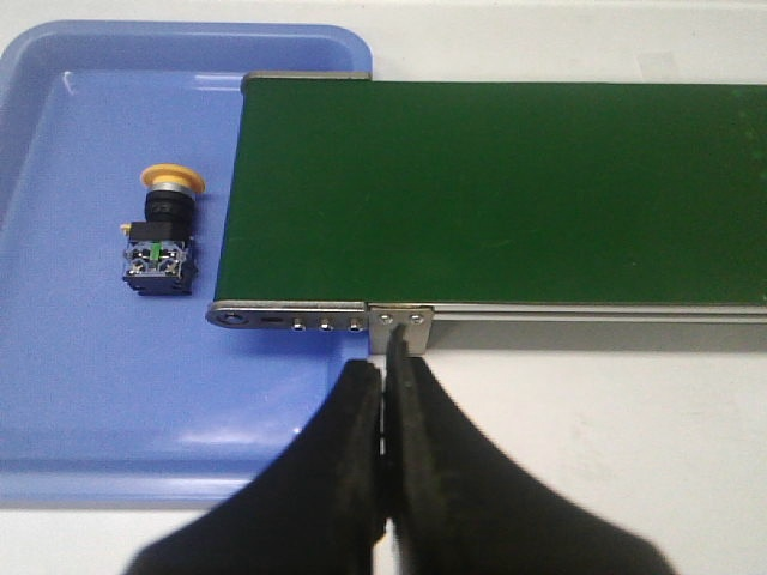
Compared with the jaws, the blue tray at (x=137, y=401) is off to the left.
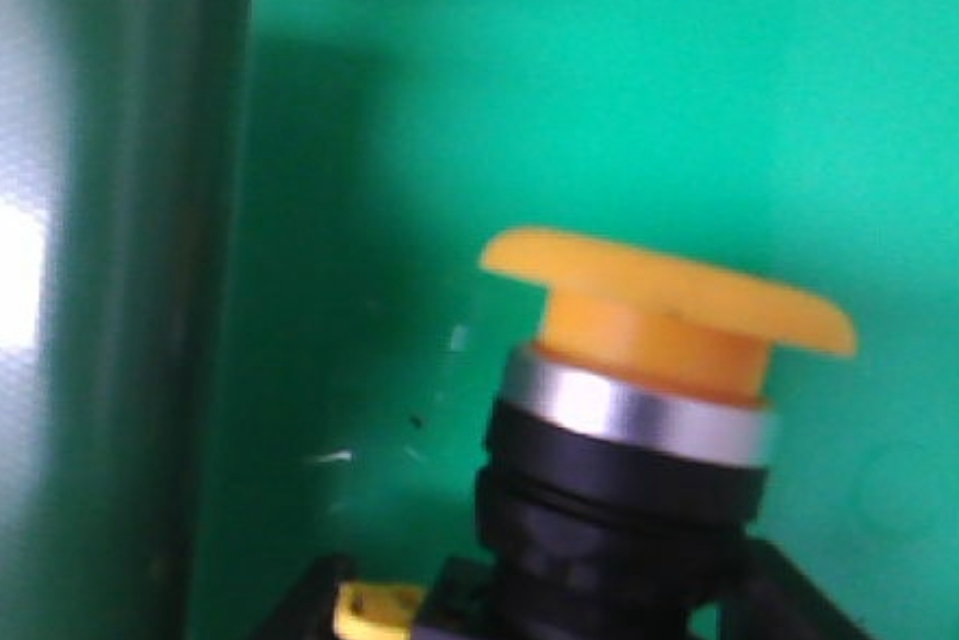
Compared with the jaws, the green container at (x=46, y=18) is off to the left.
